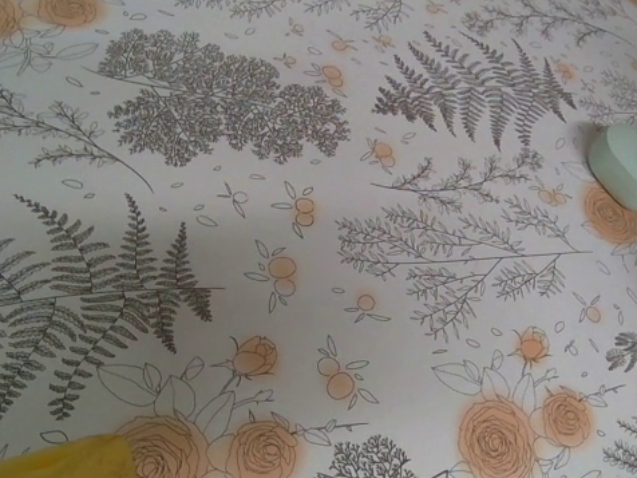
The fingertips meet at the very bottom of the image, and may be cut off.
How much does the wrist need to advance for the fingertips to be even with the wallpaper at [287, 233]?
The wallpaper at [287, 233]: 6.6 inches.
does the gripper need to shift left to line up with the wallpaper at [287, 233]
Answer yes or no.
Yes.
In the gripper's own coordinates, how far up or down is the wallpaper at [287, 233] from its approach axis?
You'd move 1.0 inches down.
